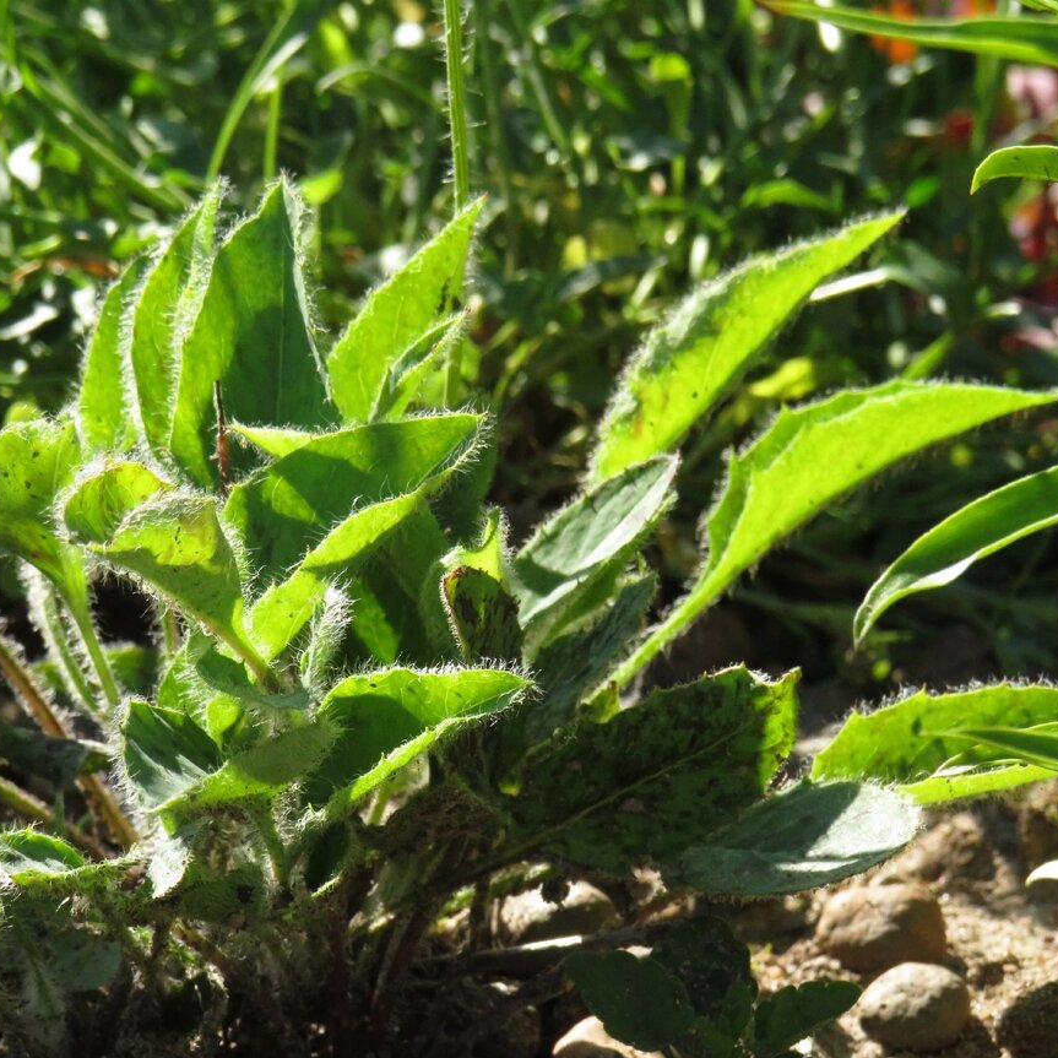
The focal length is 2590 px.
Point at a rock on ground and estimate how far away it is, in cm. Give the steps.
Pixel: (916, 1008)
Edge pixels: (857, 1013), (969, 1003)
Size in the image = √((969 − 857)² + (1013 − 1003)²) = 112 px
Real size ≈ 2.1 cm
Depth = focal length × real size / size in the image = 2590 × 2.1 / 112 = 48.6 cm
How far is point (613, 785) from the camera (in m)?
0.440
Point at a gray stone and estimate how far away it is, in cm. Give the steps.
Pixel: (882, 927)
Edge pixels: (815, 928), (943, 927)
Size in the image = √((943 − 815)² + (928 − 927)²) = 128 px
Real size ≈ 2.5 cm
Depth = focal length × real size / size in the image = 2590 × 2.5 / 128 = 50.6 cm
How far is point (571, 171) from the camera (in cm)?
63.5
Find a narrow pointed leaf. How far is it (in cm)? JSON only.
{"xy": [822, 472], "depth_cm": 46.7}
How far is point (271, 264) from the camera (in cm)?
45.5
